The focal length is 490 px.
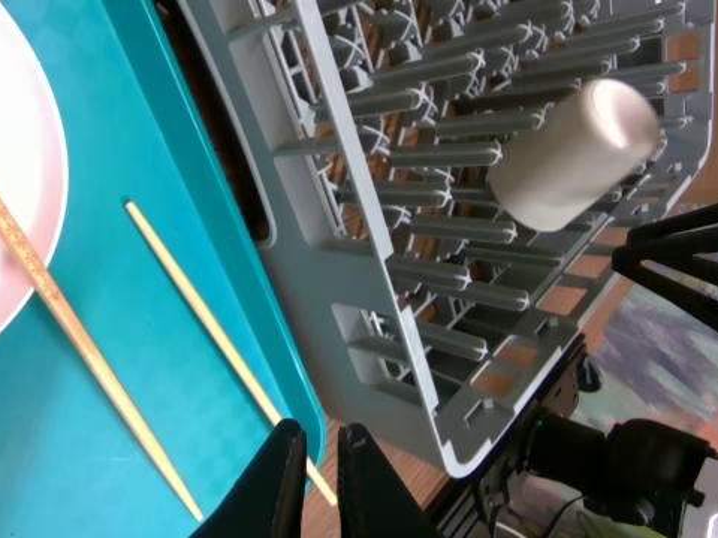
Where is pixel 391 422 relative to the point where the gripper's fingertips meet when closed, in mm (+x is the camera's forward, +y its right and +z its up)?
(198, 27, -58)

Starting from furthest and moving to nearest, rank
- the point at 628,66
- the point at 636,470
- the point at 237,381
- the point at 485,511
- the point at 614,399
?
the point at 614,399 → the point at 628,66 → the point at 485,511 → the point at 636,470 → the point at 237,381

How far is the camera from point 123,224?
0.230m

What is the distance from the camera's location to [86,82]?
0.211m

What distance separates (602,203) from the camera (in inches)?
19.76

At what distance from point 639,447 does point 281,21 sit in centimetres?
44.6

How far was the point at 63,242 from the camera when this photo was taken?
0.697 ft

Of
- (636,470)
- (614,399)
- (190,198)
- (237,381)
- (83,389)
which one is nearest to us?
(83,389)

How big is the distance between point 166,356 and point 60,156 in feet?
0.380

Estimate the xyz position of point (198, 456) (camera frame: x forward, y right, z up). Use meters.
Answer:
(0.277, -0.094, -0.110)

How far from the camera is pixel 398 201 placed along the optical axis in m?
0.273

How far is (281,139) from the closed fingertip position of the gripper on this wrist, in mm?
161

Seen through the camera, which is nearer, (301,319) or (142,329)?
(142,329)

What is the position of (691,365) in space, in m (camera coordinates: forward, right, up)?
(0.986, 0.644, -0.188)

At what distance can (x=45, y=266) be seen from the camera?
0.626 ft

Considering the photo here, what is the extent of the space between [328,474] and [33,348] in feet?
0.749

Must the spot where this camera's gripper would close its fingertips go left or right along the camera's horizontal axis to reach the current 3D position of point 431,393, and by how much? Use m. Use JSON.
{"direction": "right", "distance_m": 0.046}

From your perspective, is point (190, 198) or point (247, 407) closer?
point (190, 198)

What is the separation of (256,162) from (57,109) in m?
0.088

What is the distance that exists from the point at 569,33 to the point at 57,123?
1.521 ft

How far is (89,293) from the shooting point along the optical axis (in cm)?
22.3

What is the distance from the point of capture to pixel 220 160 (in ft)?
0.867

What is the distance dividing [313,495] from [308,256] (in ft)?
0.648

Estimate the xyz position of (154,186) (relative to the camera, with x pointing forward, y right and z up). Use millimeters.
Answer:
(239, -104, 42)

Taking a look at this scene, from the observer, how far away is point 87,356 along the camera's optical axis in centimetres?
20.6

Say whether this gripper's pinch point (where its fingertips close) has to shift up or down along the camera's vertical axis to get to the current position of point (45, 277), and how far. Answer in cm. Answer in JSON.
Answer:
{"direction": "up", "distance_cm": 3.1}

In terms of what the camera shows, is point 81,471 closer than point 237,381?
Yes
